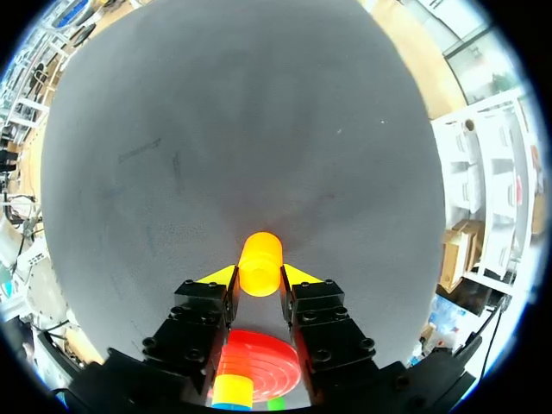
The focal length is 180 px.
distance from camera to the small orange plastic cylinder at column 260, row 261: 0.115 metres.
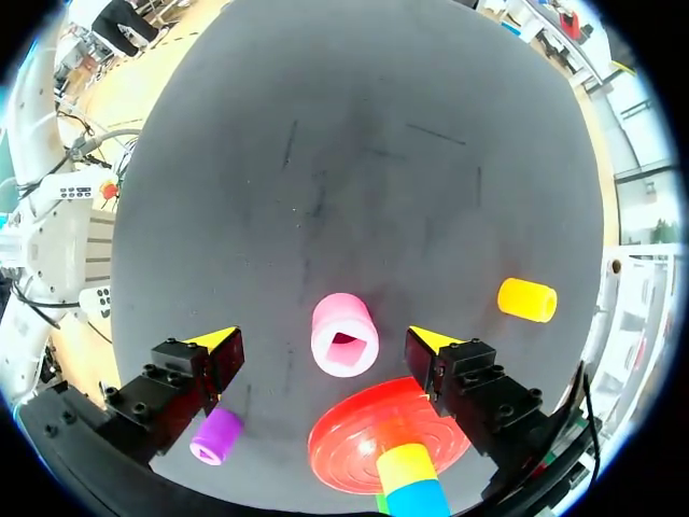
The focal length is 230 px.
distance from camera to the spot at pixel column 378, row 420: 0.138 metres.
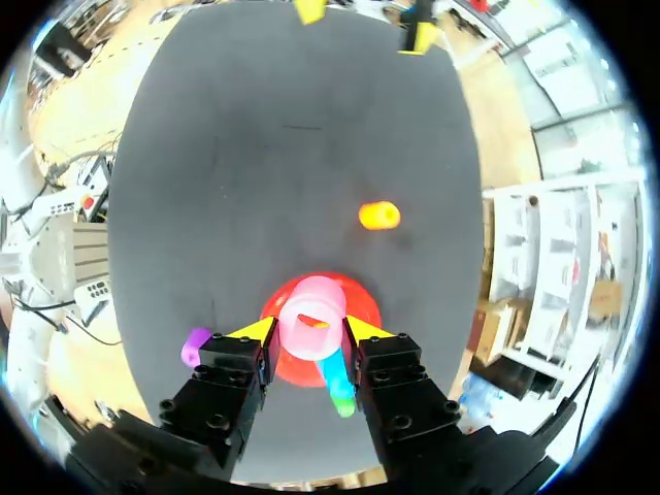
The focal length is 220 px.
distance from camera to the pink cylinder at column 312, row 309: 0.121 metres.
